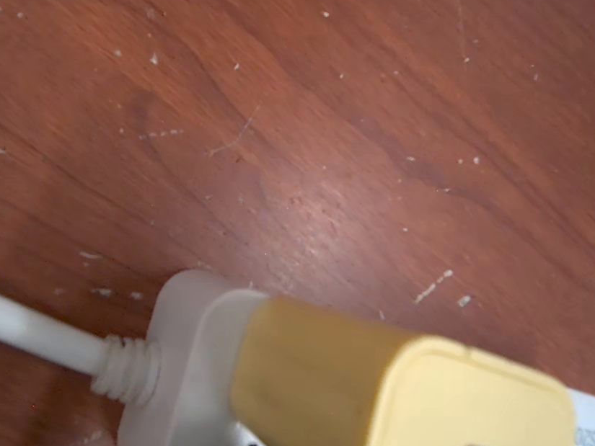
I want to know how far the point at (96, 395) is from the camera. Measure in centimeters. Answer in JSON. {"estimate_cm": 11.5}
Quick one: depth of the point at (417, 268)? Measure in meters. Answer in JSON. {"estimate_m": 0.161}
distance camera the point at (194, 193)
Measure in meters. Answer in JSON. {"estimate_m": 0.122}
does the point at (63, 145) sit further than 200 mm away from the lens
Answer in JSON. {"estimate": false}
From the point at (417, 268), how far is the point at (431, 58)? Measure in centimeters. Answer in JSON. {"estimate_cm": 6.3}
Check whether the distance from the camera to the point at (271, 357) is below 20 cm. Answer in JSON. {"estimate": true}
